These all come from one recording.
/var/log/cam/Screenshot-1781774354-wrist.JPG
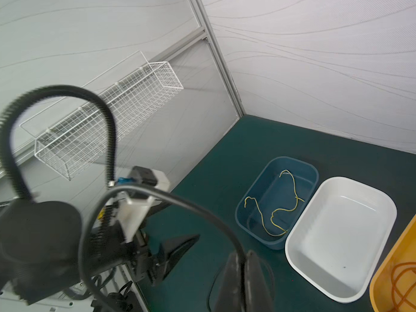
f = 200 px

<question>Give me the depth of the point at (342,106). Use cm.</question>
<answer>Around 56.4 cm.</answer>
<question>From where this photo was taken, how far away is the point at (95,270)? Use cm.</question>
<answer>Around 28.9 cm.</answer>
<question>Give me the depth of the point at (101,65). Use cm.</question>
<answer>Around 65.1 cm.</answer>
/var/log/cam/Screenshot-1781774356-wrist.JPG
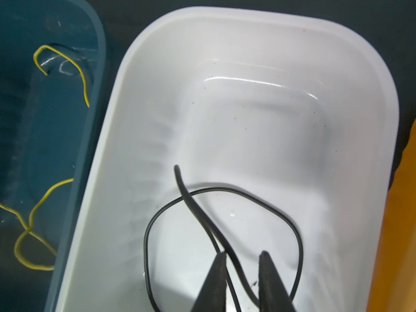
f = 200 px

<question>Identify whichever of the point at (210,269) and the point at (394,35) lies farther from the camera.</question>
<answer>The point at (394,35).</answer>
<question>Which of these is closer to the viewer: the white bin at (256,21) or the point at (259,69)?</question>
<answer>The white bin at (256,21).</answer>
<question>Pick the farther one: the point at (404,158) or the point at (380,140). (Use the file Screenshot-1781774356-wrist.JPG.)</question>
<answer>The point at (404,158).</answer>
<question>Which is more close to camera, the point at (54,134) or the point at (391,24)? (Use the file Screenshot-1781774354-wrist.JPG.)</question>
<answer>The point at (391,24).</answer>
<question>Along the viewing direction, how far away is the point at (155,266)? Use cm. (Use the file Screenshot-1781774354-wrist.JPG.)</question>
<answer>Around 31.0 cm.</answer>
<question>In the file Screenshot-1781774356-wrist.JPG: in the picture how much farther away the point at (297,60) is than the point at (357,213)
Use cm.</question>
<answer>Around 2.8 cm.</answer>
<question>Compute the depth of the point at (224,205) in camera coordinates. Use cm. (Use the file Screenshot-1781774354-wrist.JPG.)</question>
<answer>Around 68.1 cm.</answer>
